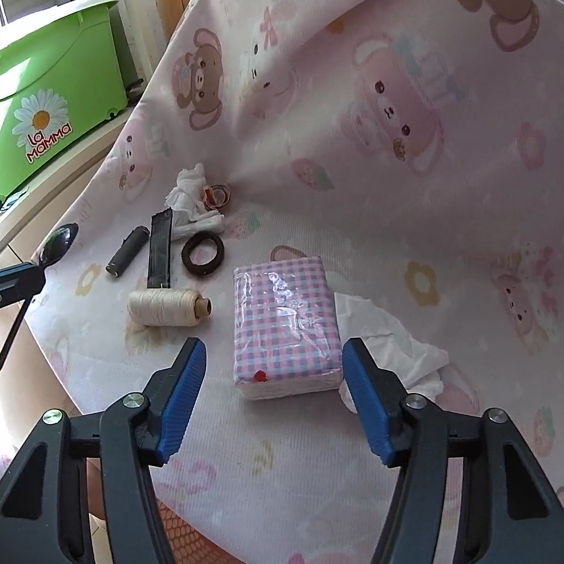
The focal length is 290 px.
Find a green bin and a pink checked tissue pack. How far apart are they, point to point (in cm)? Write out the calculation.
Green bin: at (70, 78), depth ≈ 34.6 cm
Pink checked tissue pack: at (286, 321), depth ≈ 14.0 cm
Gap across the image ≈ 51.6 cm
Depth gap = 34.6 − 14.0 = 20.6 cm
Total distance = √(gap across the image² + depth gap²) = √(51.6² + 20.6²) = 55.6 cm
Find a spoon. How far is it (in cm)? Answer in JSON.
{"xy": [59, 240], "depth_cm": 15.3}
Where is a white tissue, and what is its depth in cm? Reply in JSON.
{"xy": [416, 360], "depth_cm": 13.1}
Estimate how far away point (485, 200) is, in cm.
14.4
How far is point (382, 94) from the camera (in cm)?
13.2
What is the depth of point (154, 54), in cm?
42.5
